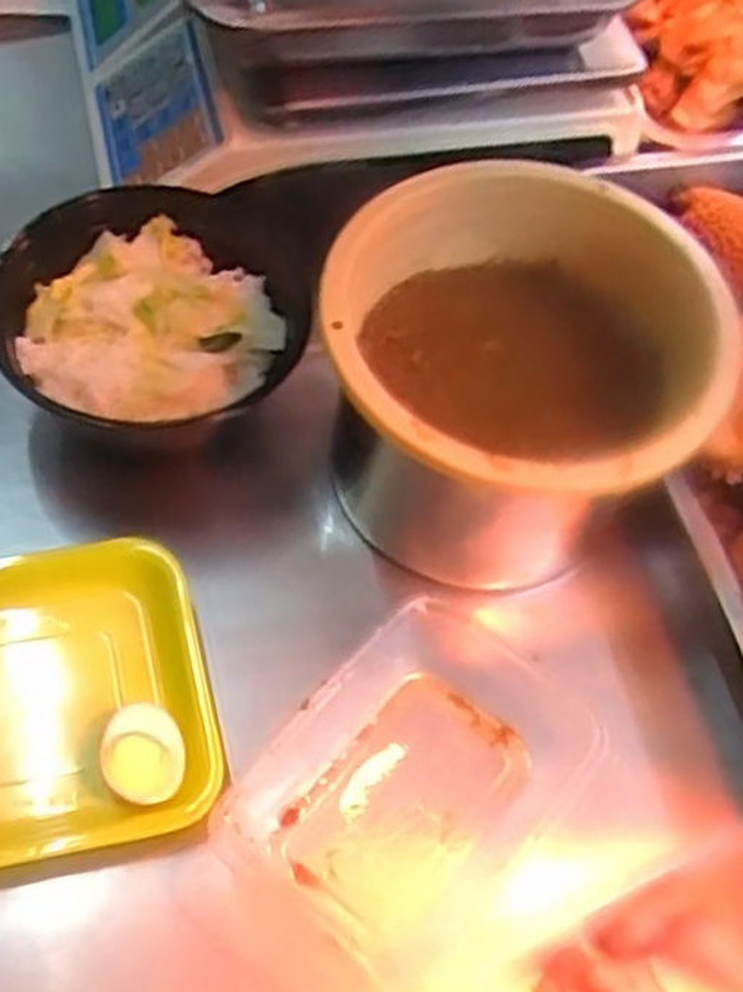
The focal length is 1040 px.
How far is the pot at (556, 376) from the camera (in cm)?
51.7
